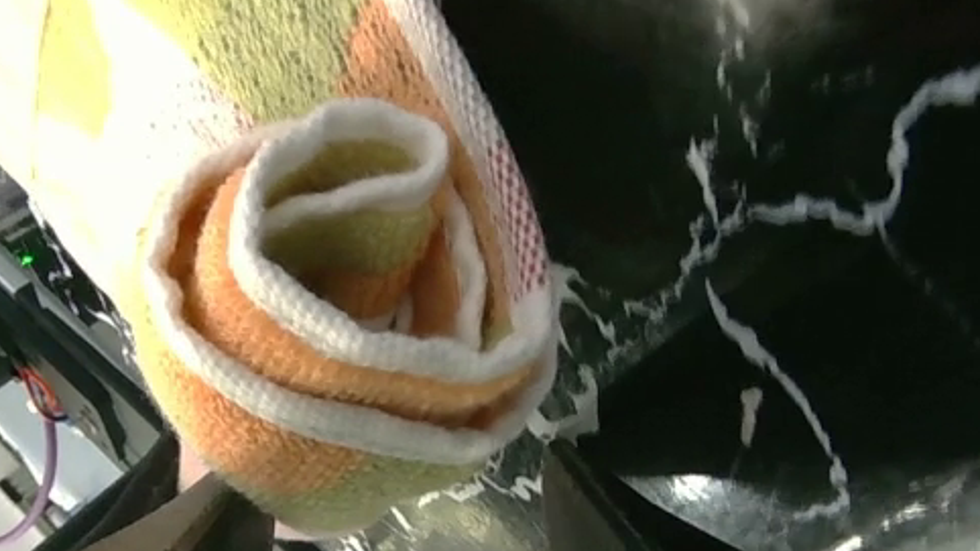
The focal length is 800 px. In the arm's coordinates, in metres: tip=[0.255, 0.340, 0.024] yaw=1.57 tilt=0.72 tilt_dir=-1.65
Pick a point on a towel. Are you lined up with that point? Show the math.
Towel: pixel (234, 102)
Going straight down, the gripper lands at: (470, 398)
Error right in the image ~ -0.032 m
Error up in the image ~ 0.061 m
Image right, in the arm's axes = (cos(yaw), sin(yaw)) = (cos(1.57), sin(1.57)) = (0.001, 1.000)
Image up, in the arm's axes = (-sin(yaw), cos(yaw)) = (-1.000, 0.001)
Move = error right * image right + error up * image up = -0.032 * (0.001, 1.000) + 0.061 * (-1.000, 0.001) = (-0.061, -0.032) m
New position = tip + move = (0.255, 0.340) + (-0.061, -0.032) = (0.194, 0.308) m
Length of the move = sqrt((-0.061)**2 + (-0.032)**2) = 0.069 m
Lined up (within 0.02 m)? 0.069 >= 0.02, so no
